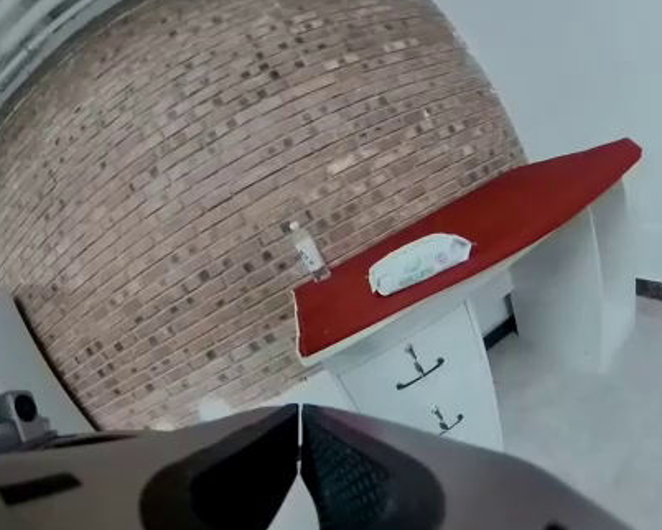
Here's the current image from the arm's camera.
The point at (83,239) and the drawers @ (422,366): which of them is farther from the lens?
Answer:
point at (83,239)
Measure how far the point at (399,292) and the drawers @ (422,366) are from each other. Give it in millimeters. Roughly is fine. Leave out the unit.
Answer:
180
How much farther than the point at (399,292) is the point at (211,190) from the camera, in millimeters? Roughly is fine. Leave out the unit.
Answer:
438
